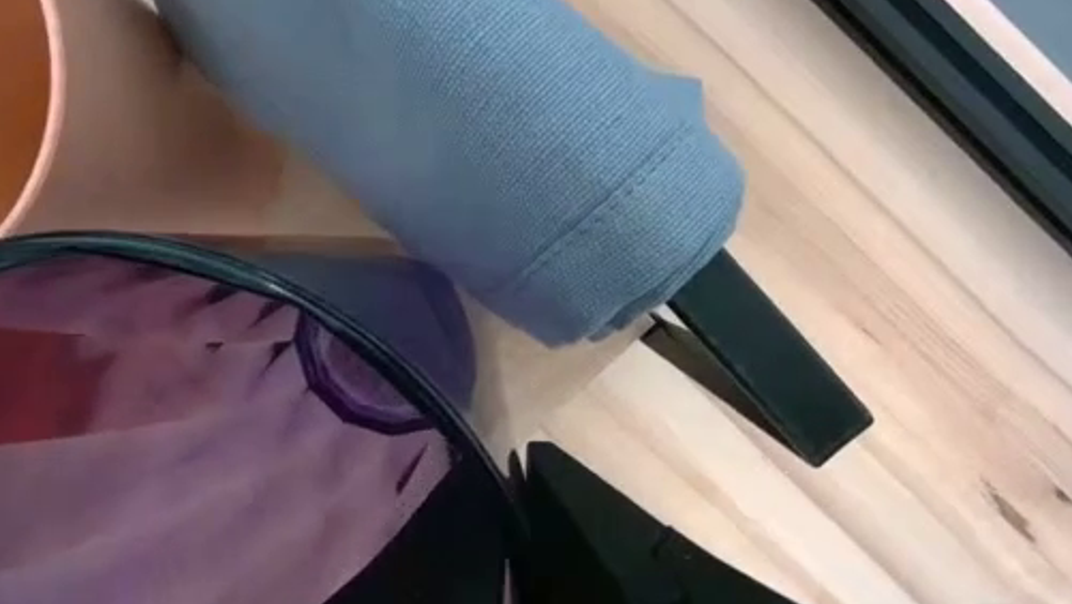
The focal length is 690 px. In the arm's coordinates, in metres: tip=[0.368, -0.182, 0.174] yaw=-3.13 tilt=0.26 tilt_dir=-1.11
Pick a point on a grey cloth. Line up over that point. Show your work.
Grey cloth: at (531, 155)
Spot straight below the gripper: (531, 344)
Gap right in the image ≈ 0.001 m
Gap up in the image ≈ 0.047 m
Image right, in the arm's axes = (cos(yaw), sin(yaw)) = (cos(-3.13), sin(-3.13)) = (-1.000, -0.012)
Image up, in the arm's axes = (-sin(yaw), cos(yaw)) = (0.012, -1.000)
Move = gap right × image right + gap up × image up = 0.001 × (-1.000, -0.012) + 0.047 × (0.012, -1.000) = (0.000, -0.047) m
Goal = tip + move = (0.368, -0.182) + (0.000, -0.047) = (0.368, -0.229) m
Length of the move = √(0.000² + (-0.047)²) = 0.047 m
Lined up before moving (within 0.02 m)? 0.047 ≥ 0.02, so no
